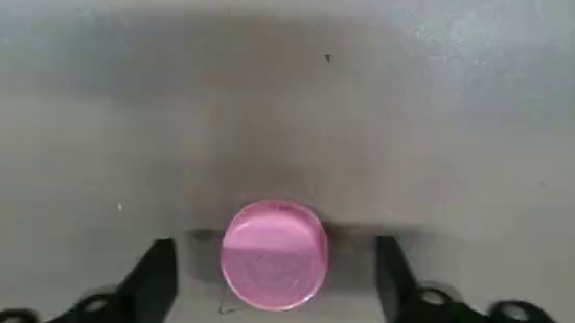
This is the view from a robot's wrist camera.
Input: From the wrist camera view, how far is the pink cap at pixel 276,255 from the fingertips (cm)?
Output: About 1.2 centimetres from the pink cap at pixel 276,255.
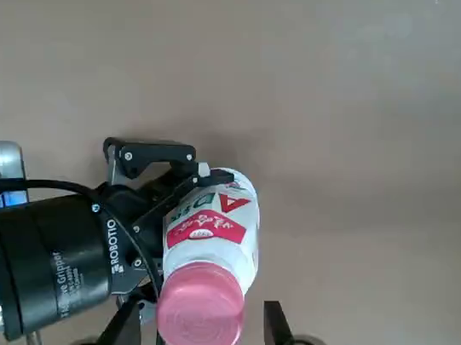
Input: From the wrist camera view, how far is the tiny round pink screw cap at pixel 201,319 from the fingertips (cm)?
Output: About 1.1 centimetres from the tiny round pink screw cap at pixel 201,319.
